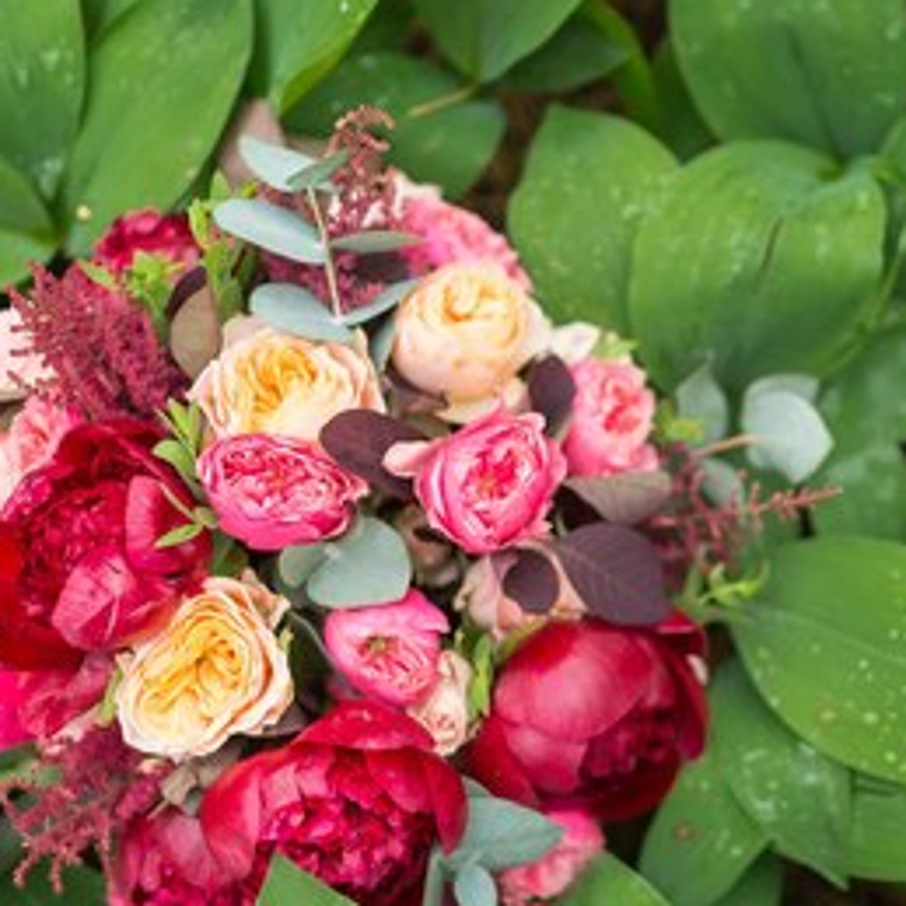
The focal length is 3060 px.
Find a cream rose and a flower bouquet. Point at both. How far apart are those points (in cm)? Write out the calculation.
Cream rose: at (281, 383), depth ~ 104.4 cm
Flower bouquet: at (316, 561), depth ~ 106.4 cm
Offset in the image plane ~ 6.2 cm
Depth offset = 106.4 - 104.4 = 2.0 cm
Distance = sqrt(offset in the image plane**2 + depth offset**2) = sqrt(6.2**2 + 2.0**2) = 6.5 cm
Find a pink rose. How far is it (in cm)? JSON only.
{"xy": [1, 701], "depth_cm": 106.2}
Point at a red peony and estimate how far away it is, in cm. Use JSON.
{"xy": [75, 554], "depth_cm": 101.5}
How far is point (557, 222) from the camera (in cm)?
121.8
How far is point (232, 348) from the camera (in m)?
1.05
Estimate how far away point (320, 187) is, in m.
1.07
